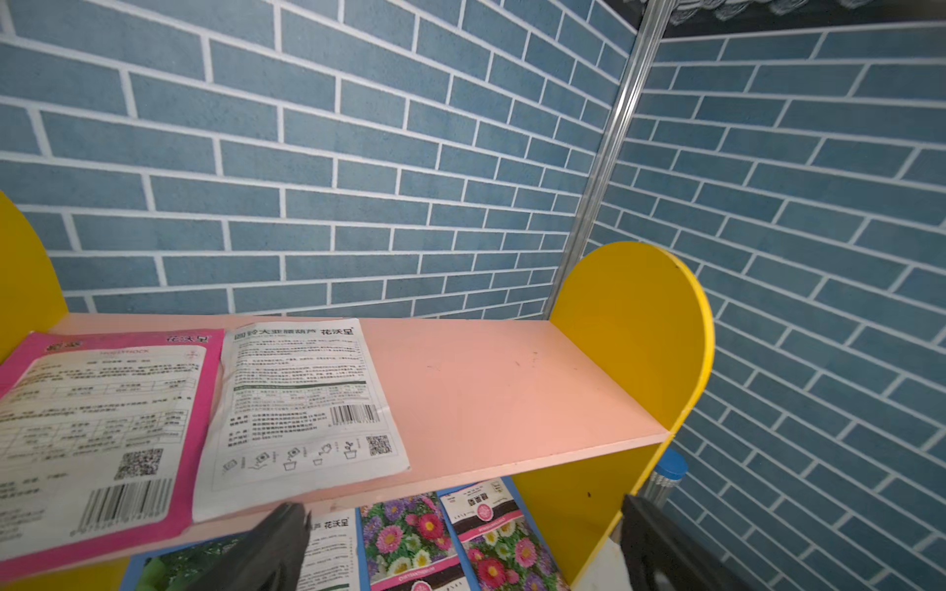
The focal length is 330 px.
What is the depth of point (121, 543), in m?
0.150
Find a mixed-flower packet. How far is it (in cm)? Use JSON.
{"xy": [507, 552], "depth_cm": 45.5}
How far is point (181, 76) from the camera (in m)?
0.310
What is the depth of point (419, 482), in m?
0.214
